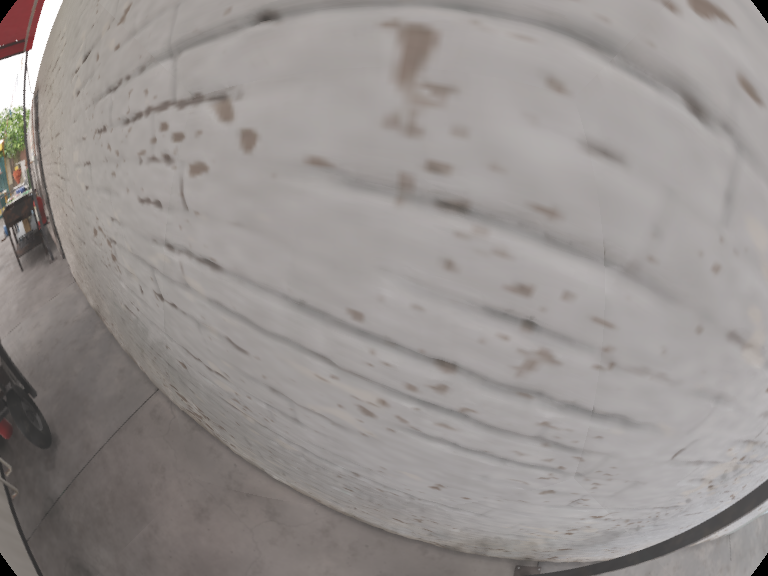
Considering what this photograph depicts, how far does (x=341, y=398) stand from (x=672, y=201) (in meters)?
0.409

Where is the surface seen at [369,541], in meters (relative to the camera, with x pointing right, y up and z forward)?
(-0.058, -1.007, 0.796)

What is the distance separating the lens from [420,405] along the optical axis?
1.010 ft

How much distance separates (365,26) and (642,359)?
350 millimetres

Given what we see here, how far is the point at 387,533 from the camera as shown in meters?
0.833

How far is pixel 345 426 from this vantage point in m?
0.399

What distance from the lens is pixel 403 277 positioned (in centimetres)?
22.7

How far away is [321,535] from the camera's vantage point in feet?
2.589

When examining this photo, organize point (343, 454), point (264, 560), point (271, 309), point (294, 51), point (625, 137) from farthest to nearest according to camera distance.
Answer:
1. point (264, 560)
2. point (343, 454)
3. point (271, 309)
4. point (294, 51)
5. point (625, 137)

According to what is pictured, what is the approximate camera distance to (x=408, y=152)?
17.4 centimetres

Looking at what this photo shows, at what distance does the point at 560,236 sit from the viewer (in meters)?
0.164

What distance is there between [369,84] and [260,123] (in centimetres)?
10.5

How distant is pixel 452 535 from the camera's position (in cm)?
61.3

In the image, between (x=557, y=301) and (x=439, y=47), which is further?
(x=557, y=301)

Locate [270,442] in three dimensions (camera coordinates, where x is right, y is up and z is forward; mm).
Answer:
(-297, -404, 618)

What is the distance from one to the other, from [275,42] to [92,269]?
1.423 m

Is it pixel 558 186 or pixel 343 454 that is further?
pixel 343 454

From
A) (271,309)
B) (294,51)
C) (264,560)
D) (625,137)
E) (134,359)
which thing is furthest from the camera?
(134,359)

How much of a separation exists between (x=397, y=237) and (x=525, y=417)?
0.751 feet

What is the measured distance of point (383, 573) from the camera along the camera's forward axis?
68.1 cm

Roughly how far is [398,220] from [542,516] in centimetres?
64.5

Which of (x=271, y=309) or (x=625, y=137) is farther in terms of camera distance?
(x=271, y=309)

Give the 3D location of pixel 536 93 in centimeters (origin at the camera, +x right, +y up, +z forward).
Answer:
(9.2, 11.8, 12.4)
